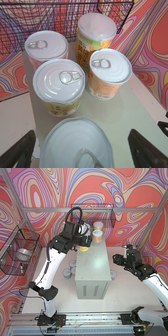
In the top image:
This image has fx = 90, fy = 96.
To touch the pink can at <46, 46>, the robot must shift its gripper 6.1 cm left, 6.6 cm up and 11.7 cm forward.
The straight-line distance between the gripper tips and the orange can at <108, 69> is 10.8 cm.
Laterally, the taller peach can at <96, 29> lies away from the gripper tips by 2.9 cm right.
The sideways correction needed to align the end effector with the green can at <58, 84> is 3.1 cm left.
According to the wrist camera, the green can at <58, 84> sits relative to the claw's center line at 2.5 cm up.
Along where the gripper points, the separation between its tips and the taller peach can at <96, 29> is 12.8 cm.
For pointing at the taller peach can at <96, 29>, the required shift in the wrist image is up.
